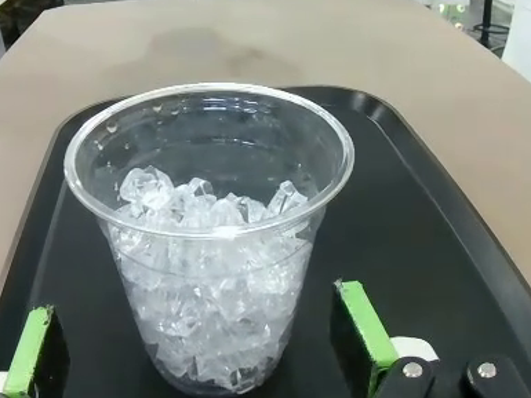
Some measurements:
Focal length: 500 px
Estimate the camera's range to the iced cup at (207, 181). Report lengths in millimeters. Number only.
199
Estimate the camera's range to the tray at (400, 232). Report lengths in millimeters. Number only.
274
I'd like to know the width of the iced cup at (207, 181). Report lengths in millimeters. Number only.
82
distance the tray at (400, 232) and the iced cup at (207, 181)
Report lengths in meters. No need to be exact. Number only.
0.14
